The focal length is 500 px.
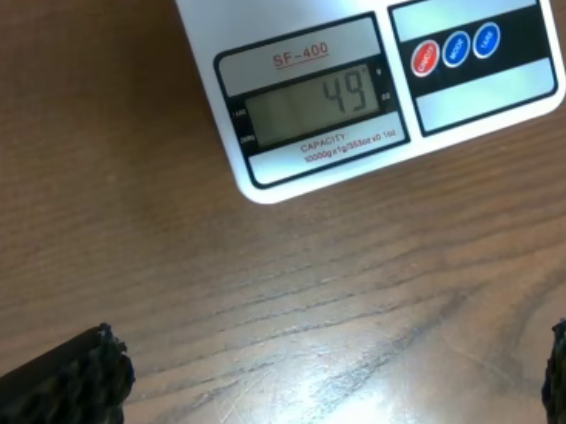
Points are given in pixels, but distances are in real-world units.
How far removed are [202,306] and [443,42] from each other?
0.149 m

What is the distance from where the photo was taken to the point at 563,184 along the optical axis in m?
0.224

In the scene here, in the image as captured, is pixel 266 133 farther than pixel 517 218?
No

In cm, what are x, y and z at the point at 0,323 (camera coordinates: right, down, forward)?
(-11.0, 4.3, 21.3)

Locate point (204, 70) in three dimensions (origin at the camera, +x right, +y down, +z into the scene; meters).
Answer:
(-0.030, -0.054, 0.193)

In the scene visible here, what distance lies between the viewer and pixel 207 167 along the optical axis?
215 mm

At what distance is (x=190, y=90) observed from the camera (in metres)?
0.214

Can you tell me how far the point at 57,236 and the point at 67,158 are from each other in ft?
0.104

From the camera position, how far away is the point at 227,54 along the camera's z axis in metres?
0.193

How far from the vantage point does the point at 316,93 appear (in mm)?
199

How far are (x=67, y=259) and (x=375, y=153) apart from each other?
0.132m

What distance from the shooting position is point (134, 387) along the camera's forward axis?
216mm

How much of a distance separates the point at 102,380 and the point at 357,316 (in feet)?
0.465

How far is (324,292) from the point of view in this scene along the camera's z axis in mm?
219

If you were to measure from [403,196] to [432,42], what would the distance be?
6.7 cm

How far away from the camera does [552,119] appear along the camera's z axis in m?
0.223

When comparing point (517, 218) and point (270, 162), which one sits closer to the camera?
point (270, 162)

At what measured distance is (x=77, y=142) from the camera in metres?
0.212

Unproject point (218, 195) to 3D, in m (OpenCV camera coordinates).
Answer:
(-0.027, -0.007, 0.216)

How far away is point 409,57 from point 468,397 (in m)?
0.154

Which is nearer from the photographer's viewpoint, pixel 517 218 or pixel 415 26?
pixel 415 26
